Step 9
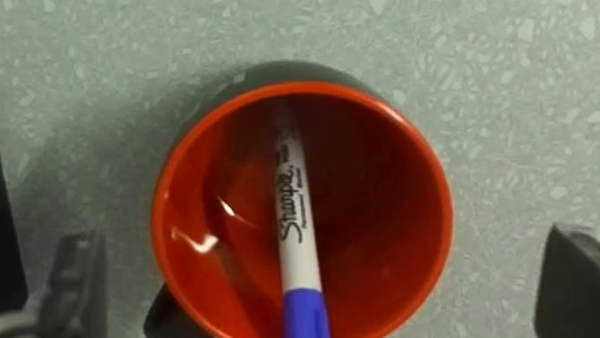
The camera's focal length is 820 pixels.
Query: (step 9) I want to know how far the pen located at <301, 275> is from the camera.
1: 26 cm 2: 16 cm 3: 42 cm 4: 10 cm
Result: 1: 26 cm
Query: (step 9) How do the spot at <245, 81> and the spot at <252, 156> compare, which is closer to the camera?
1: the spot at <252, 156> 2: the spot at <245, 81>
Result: 2: the spot at <245, 81>
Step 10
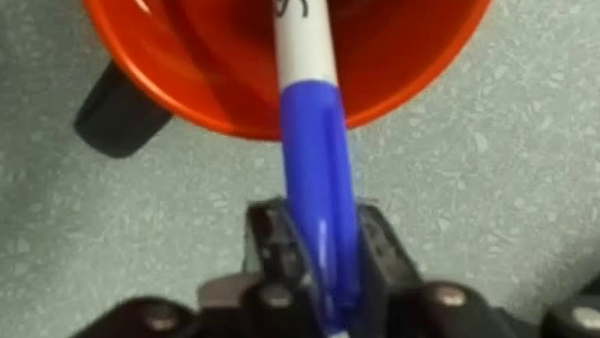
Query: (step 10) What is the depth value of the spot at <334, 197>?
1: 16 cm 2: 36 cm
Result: 1: 16 cm
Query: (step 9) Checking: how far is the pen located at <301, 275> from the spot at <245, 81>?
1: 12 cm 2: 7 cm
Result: 2: 7 cm
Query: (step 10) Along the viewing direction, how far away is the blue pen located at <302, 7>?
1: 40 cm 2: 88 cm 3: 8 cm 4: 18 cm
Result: 4: 18 cm
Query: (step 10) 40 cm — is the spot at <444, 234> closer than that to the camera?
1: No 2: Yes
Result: 2: Yes
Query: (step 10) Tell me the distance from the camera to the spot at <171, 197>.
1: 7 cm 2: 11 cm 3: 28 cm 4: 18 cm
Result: 3: 28 cm
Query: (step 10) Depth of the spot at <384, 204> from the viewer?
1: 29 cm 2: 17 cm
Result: 1: 29 cm
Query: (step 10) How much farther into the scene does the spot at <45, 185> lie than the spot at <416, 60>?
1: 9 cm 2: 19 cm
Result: 1: 9 cm
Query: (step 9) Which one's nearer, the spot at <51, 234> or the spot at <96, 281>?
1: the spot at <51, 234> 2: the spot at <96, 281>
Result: 2: the spot at <96, 281>
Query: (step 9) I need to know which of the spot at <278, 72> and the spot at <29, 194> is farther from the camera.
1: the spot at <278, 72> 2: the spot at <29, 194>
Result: 2: the spot at <29, 194>
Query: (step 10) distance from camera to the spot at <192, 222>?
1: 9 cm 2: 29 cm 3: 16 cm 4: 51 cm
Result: 2: 29 cm
